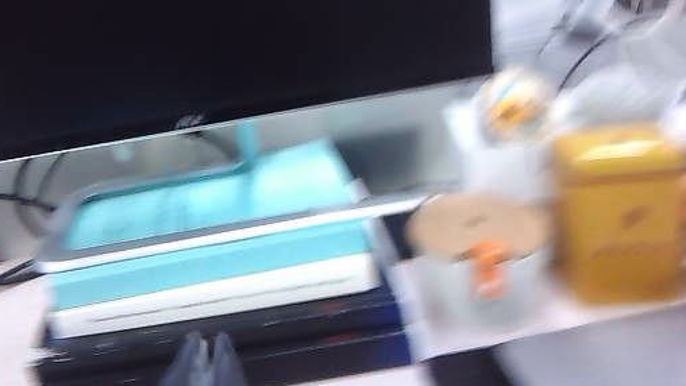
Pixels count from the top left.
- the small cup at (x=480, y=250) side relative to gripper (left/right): right
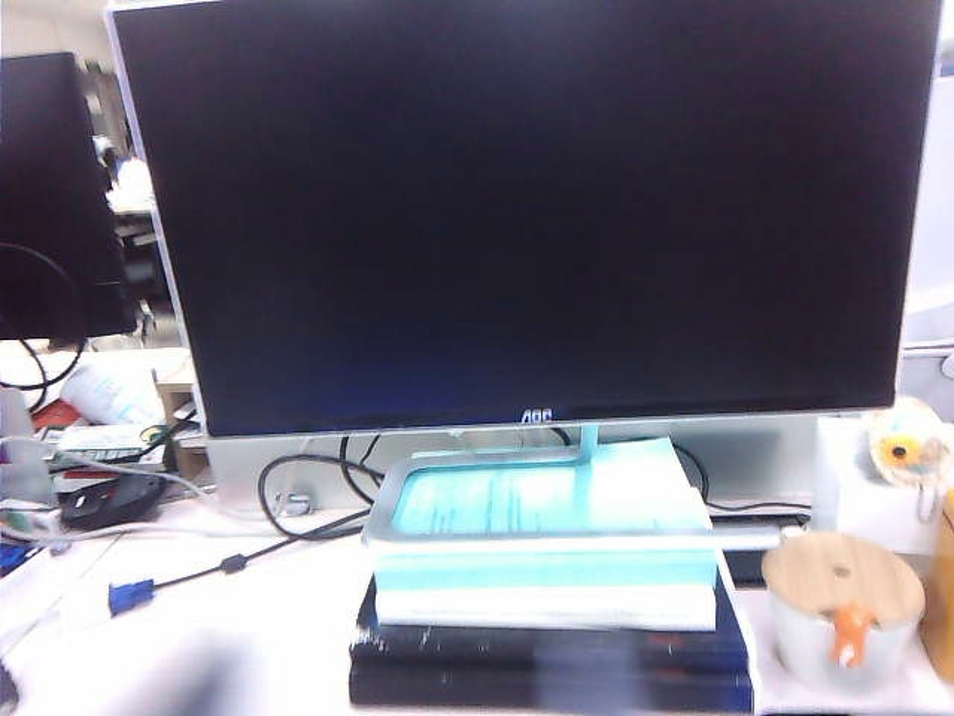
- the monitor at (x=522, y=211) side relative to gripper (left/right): right
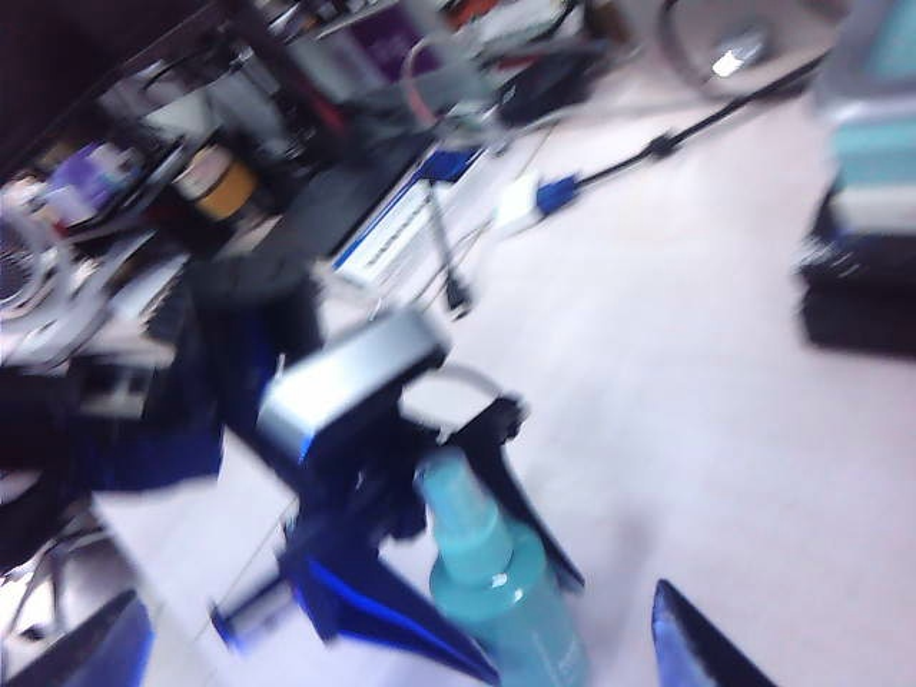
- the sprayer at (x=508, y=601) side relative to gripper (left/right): right
